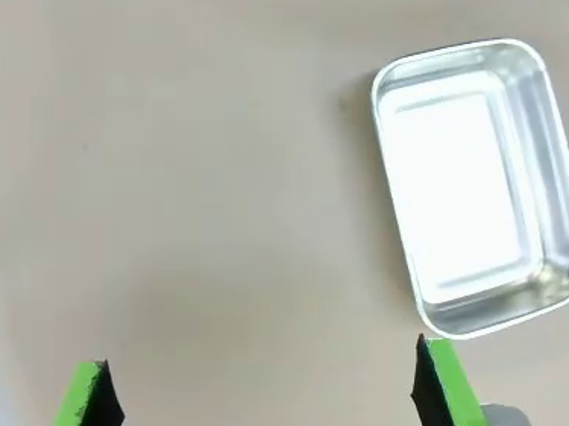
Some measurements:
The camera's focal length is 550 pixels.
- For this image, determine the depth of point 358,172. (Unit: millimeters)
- 394 millimeters
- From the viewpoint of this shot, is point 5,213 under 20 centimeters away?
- Nope
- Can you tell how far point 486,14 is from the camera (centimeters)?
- 39.5 centimeters
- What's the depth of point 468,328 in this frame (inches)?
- 14.7 inches
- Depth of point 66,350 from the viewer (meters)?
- 0.389 meters
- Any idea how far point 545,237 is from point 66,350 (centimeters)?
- 37.7 centimeters
